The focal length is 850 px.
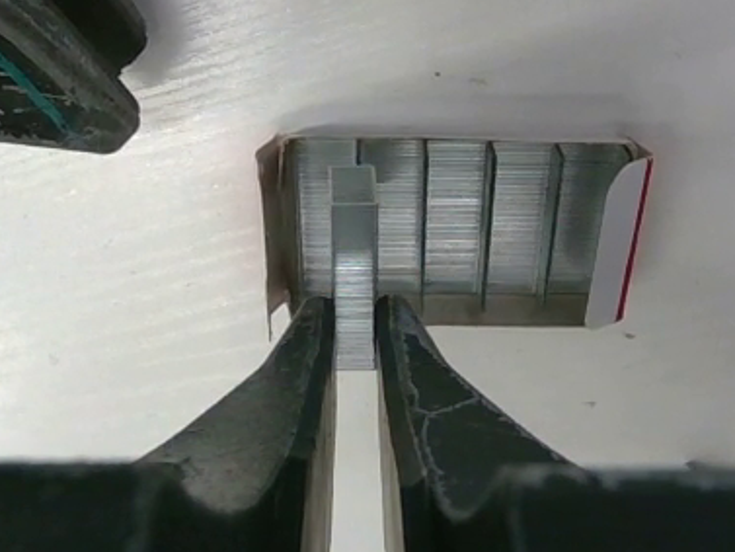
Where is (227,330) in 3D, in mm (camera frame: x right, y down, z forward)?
(-31, 12, 189)

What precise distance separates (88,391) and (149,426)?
0.055 feet

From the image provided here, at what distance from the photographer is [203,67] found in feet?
0.507

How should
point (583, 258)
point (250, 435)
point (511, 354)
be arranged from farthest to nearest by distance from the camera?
point (511, 354) → point (583, 258) → point (250, 435)

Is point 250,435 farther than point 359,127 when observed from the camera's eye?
No

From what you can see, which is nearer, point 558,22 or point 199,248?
point 558,22

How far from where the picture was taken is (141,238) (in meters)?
0.176

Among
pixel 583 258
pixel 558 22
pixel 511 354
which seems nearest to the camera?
pixel 558 22

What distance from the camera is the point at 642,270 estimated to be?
179 mm

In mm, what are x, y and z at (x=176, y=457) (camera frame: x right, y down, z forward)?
(-18, 17, 80)

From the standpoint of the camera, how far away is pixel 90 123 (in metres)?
0.133

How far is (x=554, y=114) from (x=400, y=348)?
2.67 inches

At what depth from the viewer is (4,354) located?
193 millimetres

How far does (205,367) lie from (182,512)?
157 mm

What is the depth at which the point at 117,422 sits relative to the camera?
0.671 ft

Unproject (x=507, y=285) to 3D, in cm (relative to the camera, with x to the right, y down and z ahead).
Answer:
(2.9, 0.2, 17.5)

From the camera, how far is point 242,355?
193mm

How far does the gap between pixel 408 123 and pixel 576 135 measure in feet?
0.108

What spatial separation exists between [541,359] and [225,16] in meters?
0.102

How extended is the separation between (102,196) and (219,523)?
0.453 ft

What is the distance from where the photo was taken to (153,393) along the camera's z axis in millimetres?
199

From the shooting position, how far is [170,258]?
7.02 inches

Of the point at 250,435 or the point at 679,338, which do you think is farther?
the point at 679,338
